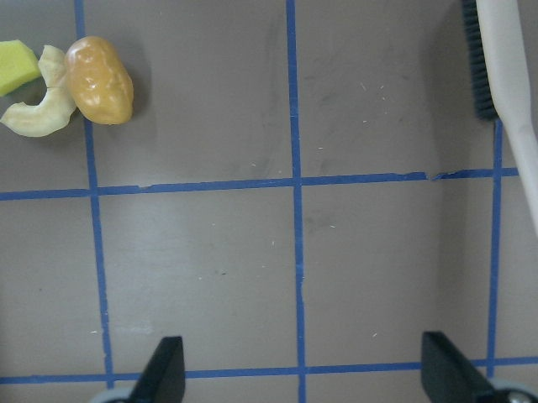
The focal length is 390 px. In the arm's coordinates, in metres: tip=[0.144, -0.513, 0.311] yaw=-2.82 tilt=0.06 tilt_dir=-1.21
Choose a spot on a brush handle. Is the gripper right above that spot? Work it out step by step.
Brush handle: at (501, 33)
Where the gripper would land: (283, 237)
Error right in the image ≈ 0.224 m
Error up in the image ≈ 0.212 m
Image right, in the arm's axes = (cos(yaw), sin(yaw)) = (cos(-2.82), sin(-2.82)) = (-0.949, -0.316)
Image up, in the arm's axes = (-sin(yaw), cos(yaw)) = (0.316, -0.949)
Move = error right × image right + error up × image up = 0.224 × (-0.949, -0.316) + 0.212 × (0.316, -0.949) = (-0.146, -0.272) m
New position = tip + move = (0.144, -0.513) + (-0.146, -0.272) = (-0.002, -0.785) m
Distance to move = √((-0.146)² + (-0.272)²) = 0.309 m
Lined up (within 0.02 m)? 0.309 ≥ 0.02, so no
